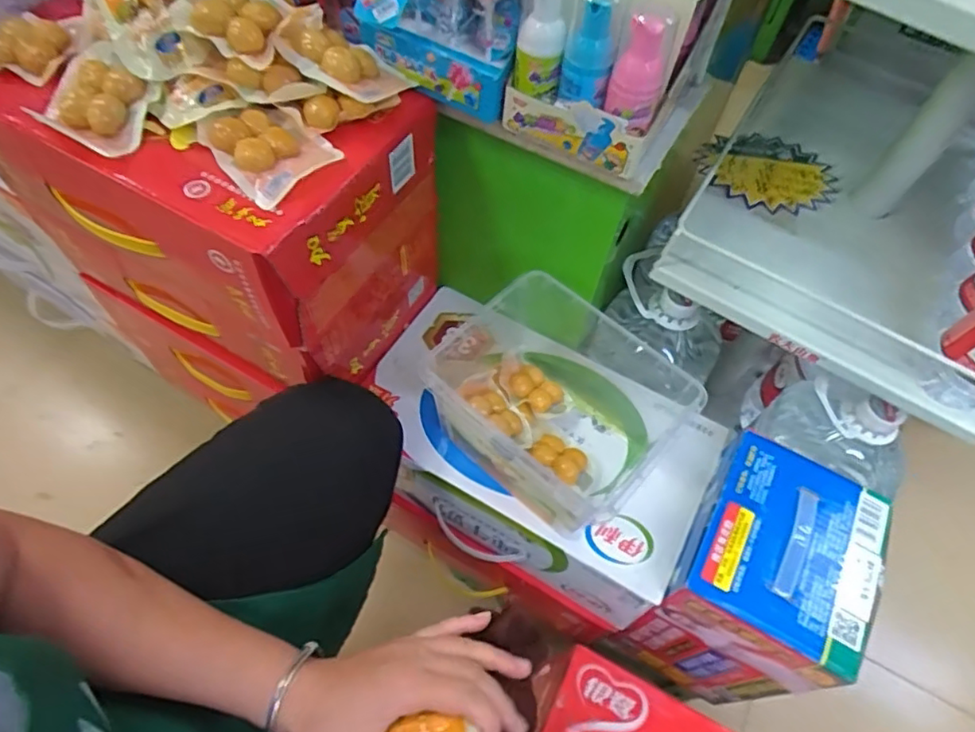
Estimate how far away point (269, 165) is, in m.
0.416
